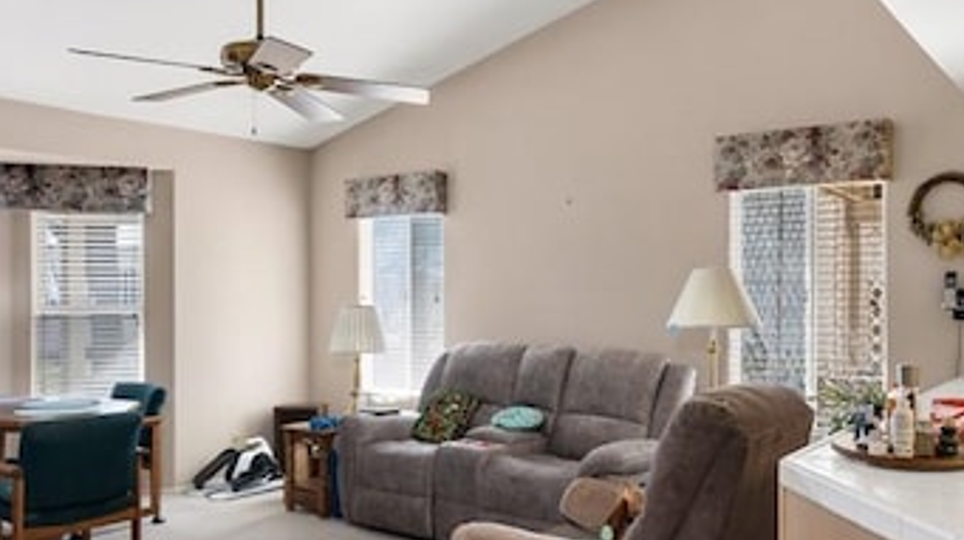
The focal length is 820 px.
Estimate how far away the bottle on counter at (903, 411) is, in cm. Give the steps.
Endpoints: (903, 364), (902, 458)
Actual size ≈ 21.0 cm
Apparent size = sqrt((903 - 902)^2 + (458 - 364)^2) = 94 px
Distance from the camera = focal length * actual size / apparent size = 820 * 21.0 / 94 = 183.2 cm
